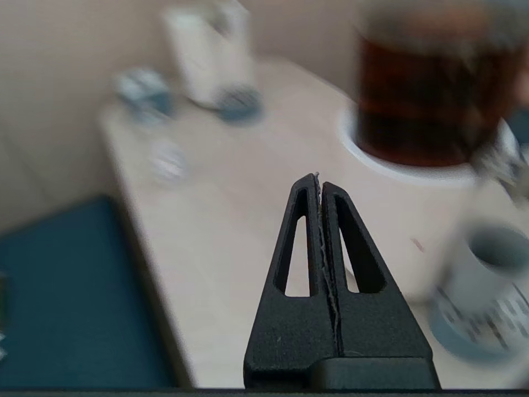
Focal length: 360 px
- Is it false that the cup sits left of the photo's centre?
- yes
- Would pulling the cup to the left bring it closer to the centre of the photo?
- yes
